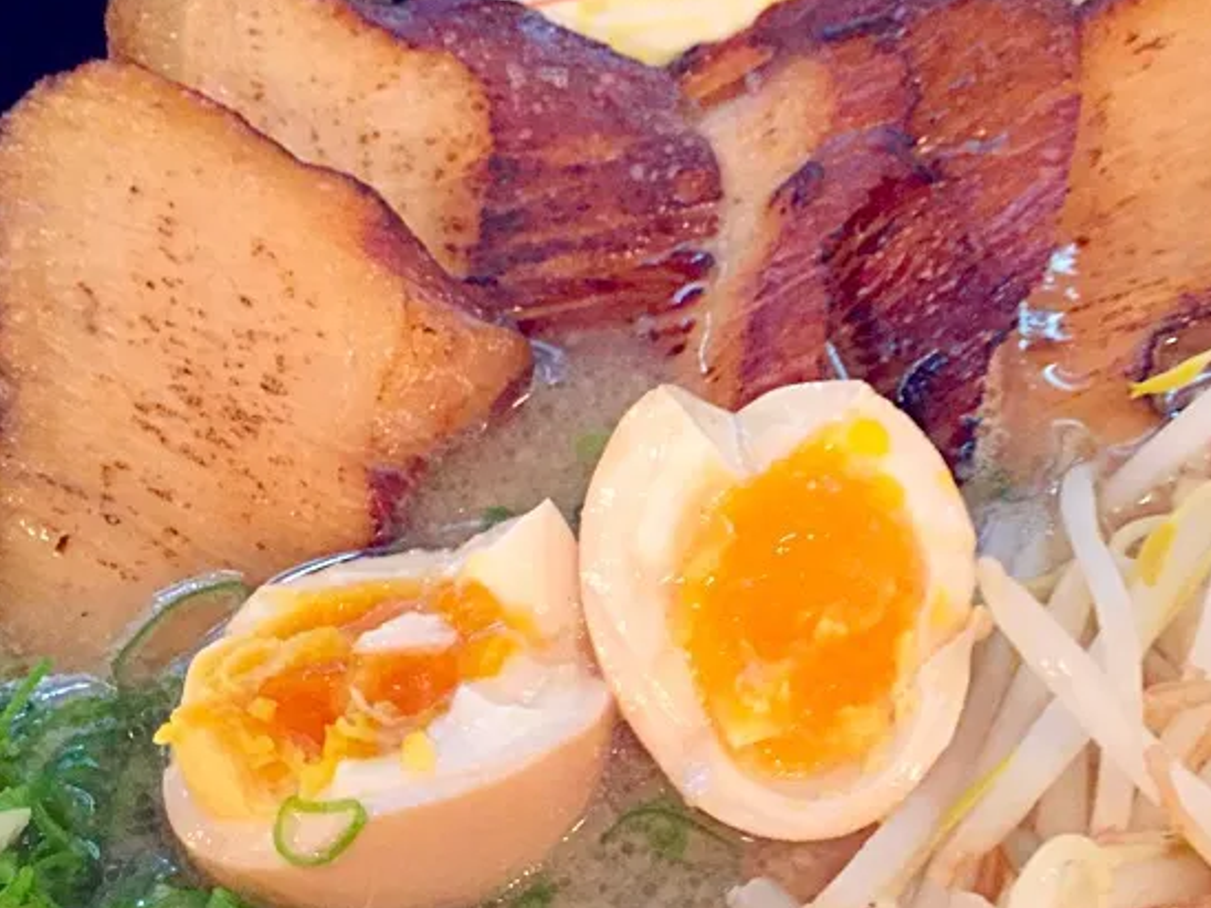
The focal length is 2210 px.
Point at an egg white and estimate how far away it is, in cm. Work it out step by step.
Pixel: (655, 555)
Opposite edges: (672, 392), (858, 829)
Span in pixels = √((858 − 672)² + (829 − 392)²) = 475 px
Physical span ≈ 5.4 cm
Depth = focal length × physical span / span in pixels = 2210 × 5.4 / 475 = 25.1 cm
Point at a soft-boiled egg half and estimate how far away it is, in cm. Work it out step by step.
Pixel: (783, 599)
Opposite edges: (734, 414), (840, 829)
Span in pixels = √((840 − 734)² + (829 − 414)²) = 428 px
Physical span ≈ 4.9 cm
Depth = focal length × physical span / span in pixels = 2210 × 4.9 / 428 = 25.3 cm
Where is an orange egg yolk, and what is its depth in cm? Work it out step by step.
Pixel: (803, 606)
Opposite edges: (781, 769), (834, 429)
Span in pixels = √((834 − 781)² + (769 − 429)²) = 344 px
Physical span ≈ 3.9 cm
Depth = focal length × physical span / span in pixels = 2210 × 3.9 / 344 = 25.1 cm
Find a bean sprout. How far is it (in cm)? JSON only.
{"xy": [1134, 754], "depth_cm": 24.4}
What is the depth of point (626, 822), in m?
0.259
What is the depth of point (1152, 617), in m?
0.257
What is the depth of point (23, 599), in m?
0.268
